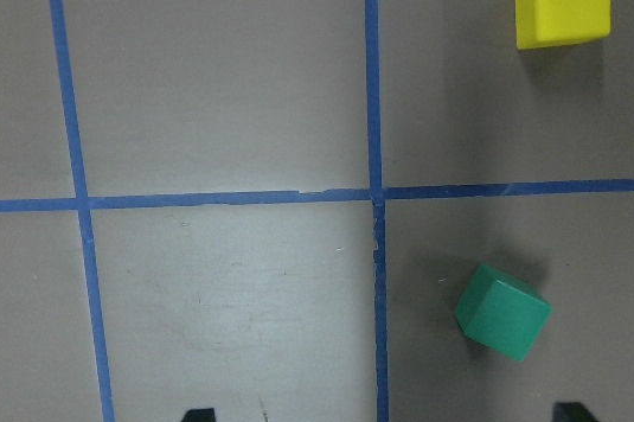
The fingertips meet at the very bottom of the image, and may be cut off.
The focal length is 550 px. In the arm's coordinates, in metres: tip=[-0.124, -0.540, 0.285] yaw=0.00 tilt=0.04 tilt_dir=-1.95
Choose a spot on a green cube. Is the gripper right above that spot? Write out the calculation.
Green cube: pixel (501, 312)
Where the gripper would land: (359, 238)
Offset right in the picture ≈ 0.104 m
Offset up in the picture ≈ -0.048 m
Picture right, in the arm's axes = (cos(yaw), sin(yaw)) = (cos(0.00), sin(0.00)) = (1.000, 0.000)
Picture up, in the arm's axes = (-sin(yaw), cos(yaw)) = (0.000, 1.000)
Move = offset right × picture right + offset up × picture up = 0.104 × (1.000, 0.000) + (-0.048) × (0.000, 1.000) = (0.104, -0.048) m
Target = tip + move = (-0.124, -0.540) + (0.104, -0.048) = (-0.020, -0.588) m
Distance to move = √(0.104² + (-0.048)²) = 0.115 m
Lined up (within 0.02 m)? 0.115 ≥ 0.02, so no
